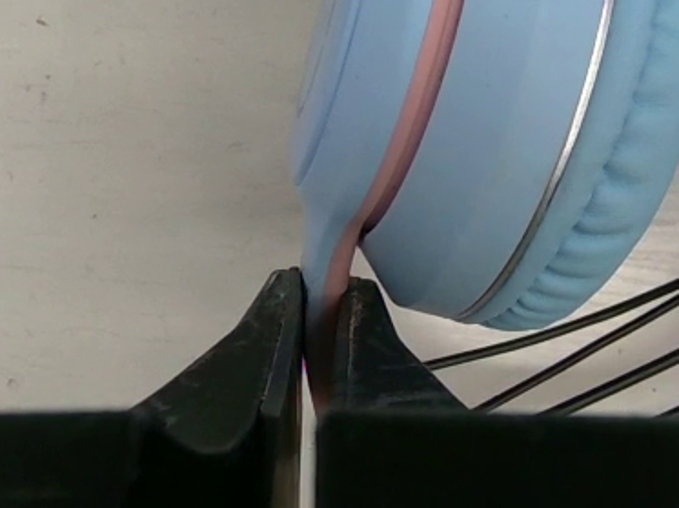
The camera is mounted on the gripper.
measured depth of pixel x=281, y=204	9.8 in
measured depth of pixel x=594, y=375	10.3 in
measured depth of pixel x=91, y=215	10.0 in
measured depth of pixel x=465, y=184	4.1 in
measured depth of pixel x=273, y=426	3.1 in
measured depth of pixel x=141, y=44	9.3 in
